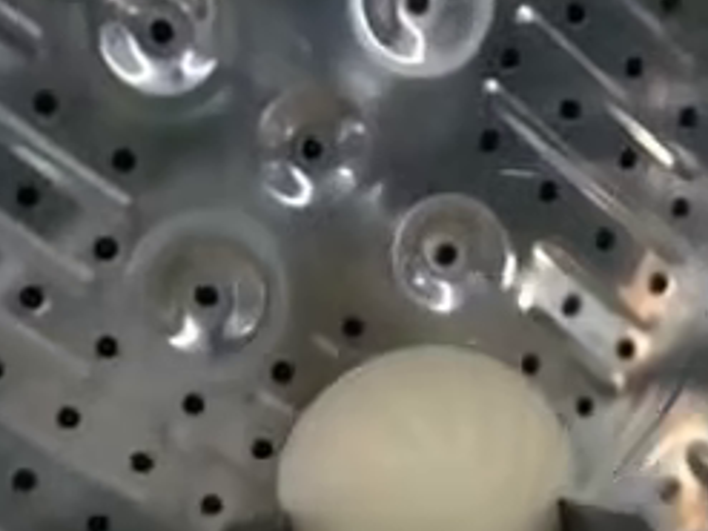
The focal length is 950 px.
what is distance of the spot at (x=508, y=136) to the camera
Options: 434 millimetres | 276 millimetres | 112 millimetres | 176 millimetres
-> 276 millimetres
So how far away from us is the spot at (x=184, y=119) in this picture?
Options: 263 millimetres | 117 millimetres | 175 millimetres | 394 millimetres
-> 263 millimetres
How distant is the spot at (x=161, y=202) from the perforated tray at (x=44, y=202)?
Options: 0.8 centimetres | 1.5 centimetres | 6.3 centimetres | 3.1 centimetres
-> 3.1 centimetres
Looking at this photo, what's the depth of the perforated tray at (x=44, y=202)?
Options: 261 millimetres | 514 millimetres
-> 261 millimetres
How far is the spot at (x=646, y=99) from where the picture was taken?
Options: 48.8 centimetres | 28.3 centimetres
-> 28.3 centimetres
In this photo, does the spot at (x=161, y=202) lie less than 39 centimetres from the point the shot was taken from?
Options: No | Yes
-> Yes
